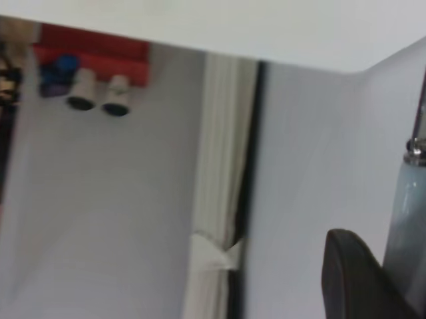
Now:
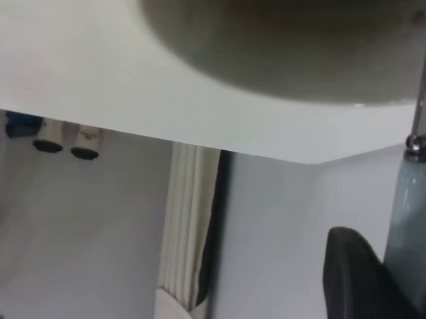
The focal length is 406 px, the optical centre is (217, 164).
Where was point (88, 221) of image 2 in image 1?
[122, 176]
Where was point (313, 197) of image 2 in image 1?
[356, 109]
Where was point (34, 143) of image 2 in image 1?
[67, 100]
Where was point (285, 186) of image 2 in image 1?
[324, 109]
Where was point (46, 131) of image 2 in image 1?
[79, 88]
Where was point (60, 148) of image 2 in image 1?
[93, 105]
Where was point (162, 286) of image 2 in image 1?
[197, 231]
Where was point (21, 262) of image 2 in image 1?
[61, 216]
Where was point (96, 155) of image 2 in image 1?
[126, 111]
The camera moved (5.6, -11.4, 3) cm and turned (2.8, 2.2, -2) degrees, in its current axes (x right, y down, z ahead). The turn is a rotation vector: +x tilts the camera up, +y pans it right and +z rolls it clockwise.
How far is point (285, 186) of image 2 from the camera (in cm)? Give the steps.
Same point in image 1: (324, 109)
Lens distortion: small
With the camera's turn undone = (324, 109) rotated by (-2.8, -2.2, 2) degrees = (308, 133)
Disparity in y = 133 − 186 = -53 px
Pixels from centre = 133 − 164 = -31 px
Depth = (focal length × move down − pixels from centre × move ahead) ÷ disparity = (406 × (-11.4) − (-31) × 3) ÷ (-53) = (-4628.4 − (-93)) ÷ (-53) = -4535.4 ÷ (-53) = 85.6 cm
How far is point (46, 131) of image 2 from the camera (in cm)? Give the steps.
Same point in image 1: (79, 88)
Lens distortion: small
With the camera's turn undone = (79, 88) rotated by (-2.8, -2.2, 2) degrees = (65, 102)
Disparity in y = 102 − 131 = -29 px
Pixels from centre = 102 − 164 = -62 px
Depth = (focal length × move down − pixels from centre × move ahead) ÷ disparity = (406 × (-11.4) − (-62) × 3) ÷ (-29) = (-4628.4 − (-186)) ÷ (-29) = -4442.4 ÷ (-29) = 153.2 cm
